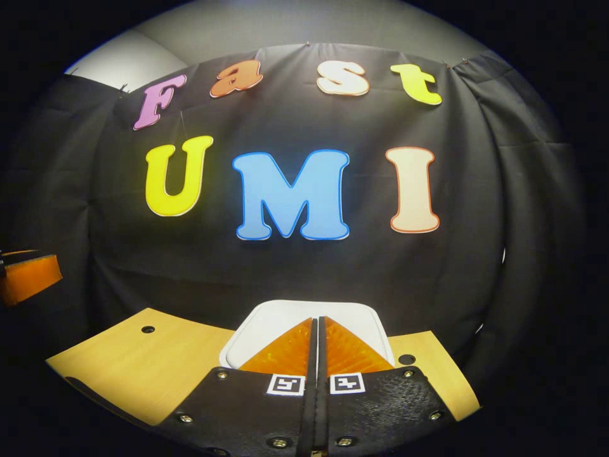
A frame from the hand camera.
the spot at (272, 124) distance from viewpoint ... 0.55 m
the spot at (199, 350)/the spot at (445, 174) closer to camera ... the spot at (199, 350)
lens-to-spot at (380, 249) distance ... 0.57 m
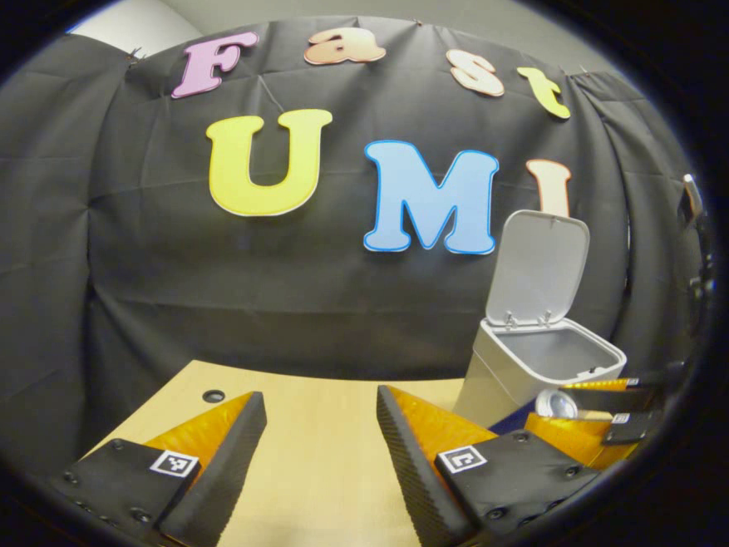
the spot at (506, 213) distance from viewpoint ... 0.69 m
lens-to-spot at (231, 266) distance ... 0.63 m
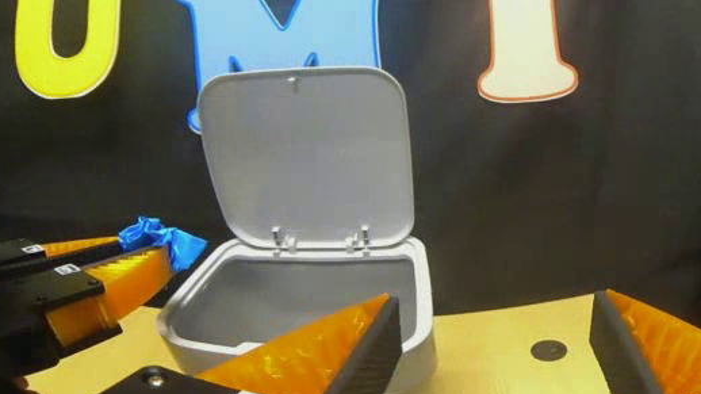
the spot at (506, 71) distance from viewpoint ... 0.61 m
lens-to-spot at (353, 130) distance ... 0.39 m
